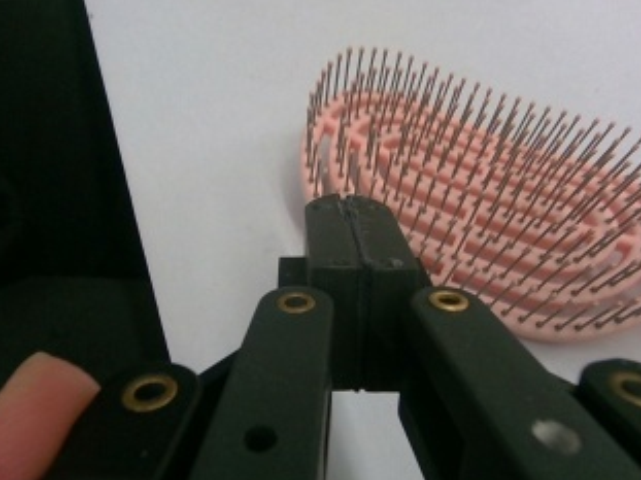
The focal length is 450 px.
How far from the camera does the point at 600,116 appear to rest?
0.589 feet

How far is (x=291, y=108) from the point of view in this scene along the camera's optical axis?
0.177 meters

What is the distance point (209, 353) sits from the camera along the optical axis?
0.129m

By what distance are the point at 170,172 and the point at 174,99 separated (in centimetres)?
3.6

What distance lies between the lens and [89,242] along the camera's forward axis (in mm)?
276

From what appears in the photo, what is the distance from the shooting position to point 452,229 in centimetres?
12.7

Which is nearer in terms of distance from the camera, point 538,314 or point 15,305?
point 538,314

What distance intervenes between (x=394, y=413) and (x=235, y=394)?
3.10 inches

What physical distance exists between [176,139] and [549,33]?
170 millimetres

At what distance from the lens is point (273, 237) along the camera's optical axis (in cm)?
14.9

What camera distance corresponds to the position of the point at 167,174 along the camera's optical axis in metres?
0.160

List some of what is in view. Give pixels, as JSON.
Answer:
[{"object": "hairbrush", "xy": [516, 233]}]

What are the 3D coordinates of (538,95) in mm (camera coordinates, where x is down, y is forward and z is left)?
(-59, 184, -89)

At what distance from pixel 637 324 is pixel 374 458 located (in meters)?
0.089

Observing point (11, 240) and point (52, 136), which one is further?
point (52, 136)

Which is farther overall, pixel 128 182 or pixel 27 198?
pixel 27 198

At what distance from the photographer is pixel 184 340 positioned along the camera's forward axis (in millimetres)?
131

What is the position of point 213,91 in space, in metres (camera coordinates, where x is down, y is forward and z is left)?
(-0.060, 0.181, 0.043)
